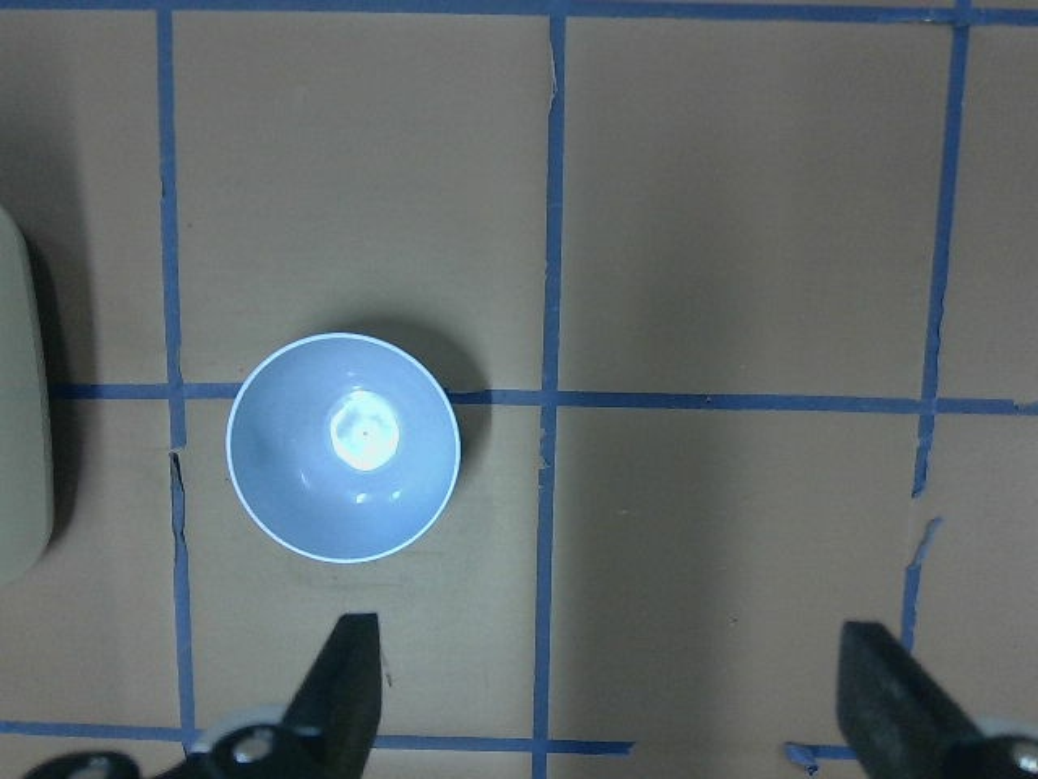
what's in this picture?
a light blue bowl sits on a brownish-grey surface marked with a grid of blue tape, with dark gripper fingers at the bottom and part of a pale rounded object at the left edge.
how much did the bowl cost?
i can't tell its price from a photo.
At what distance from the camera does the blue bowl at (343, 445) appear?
19.1 in
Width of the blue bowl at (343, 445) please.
5.3 in
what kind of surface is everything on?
it's a flat, brownish-grey surface with blue tape lines forming a grid.
